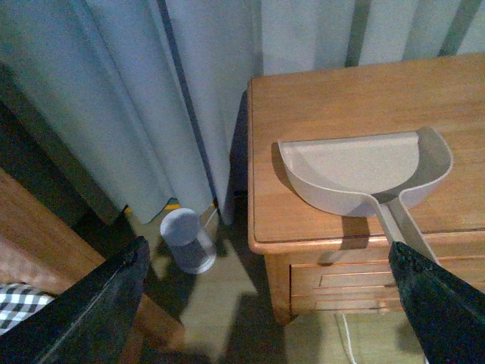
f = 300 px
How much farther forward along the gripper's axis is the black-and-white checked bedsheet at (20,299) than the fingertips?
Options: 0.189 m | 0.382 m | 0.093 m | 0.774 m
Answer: 0.189 m
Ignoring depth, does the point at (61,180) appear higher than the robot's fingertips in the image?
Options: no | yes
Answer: yes
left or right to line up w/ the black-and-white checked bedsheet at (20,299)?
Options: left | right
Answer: left
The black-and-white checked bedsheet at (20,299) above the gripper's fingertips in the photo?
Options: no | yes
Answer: no
